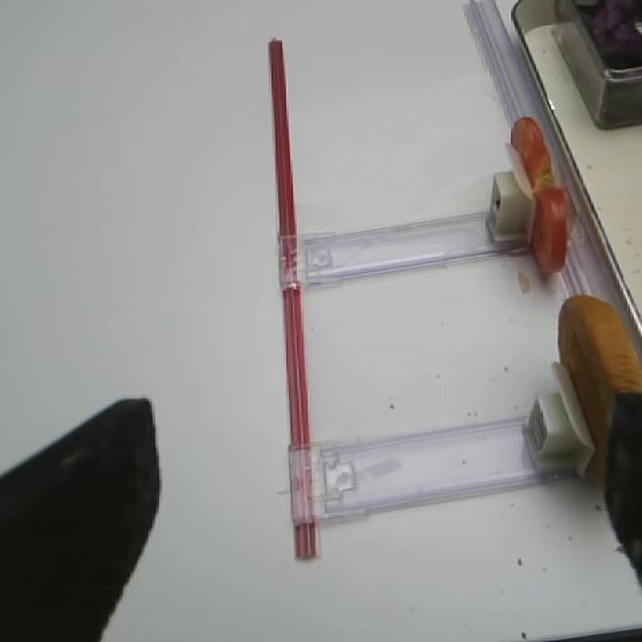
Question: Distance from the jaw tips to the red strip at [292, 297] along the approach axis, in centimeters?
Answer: 26.4 centimeters

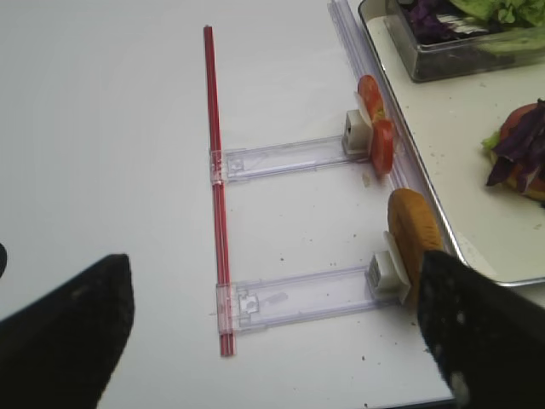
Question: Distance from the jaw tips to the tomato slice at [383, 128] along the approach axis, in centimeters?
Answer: 23.7 centimeters

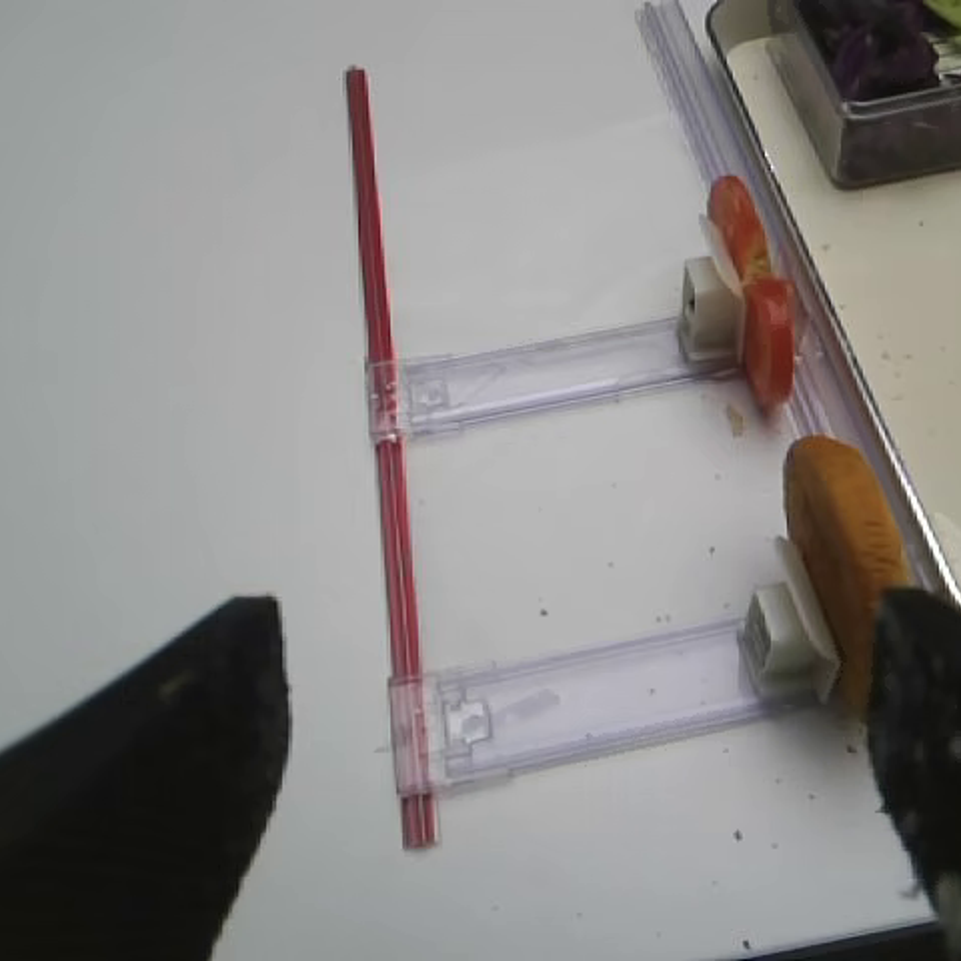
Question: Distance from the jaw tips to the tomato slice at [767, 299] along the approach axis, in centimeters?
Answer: 24.0 centimeters

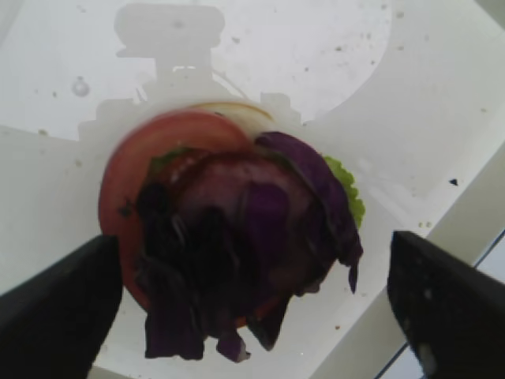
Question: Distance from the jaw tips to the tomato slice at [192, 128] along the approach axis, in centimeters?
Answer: 2.5 centimeters

